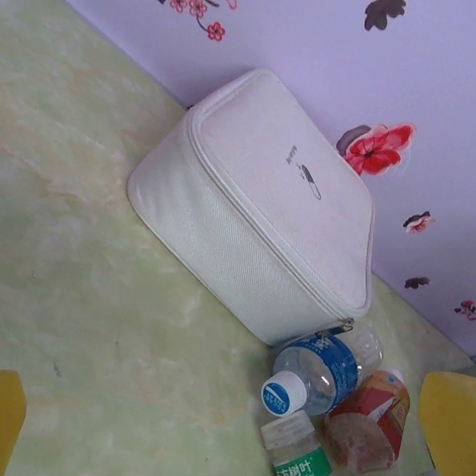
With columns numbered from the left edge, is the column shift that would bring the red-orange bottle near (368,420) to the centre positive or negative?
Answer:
negative
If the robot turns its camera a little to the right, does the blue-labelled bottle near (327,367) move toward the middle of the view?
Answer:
yes
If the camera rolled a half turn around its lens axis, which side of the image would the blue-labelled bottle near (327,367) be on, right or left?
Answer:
left
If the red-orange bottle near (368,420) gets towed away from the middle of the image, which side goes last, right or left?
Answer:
left
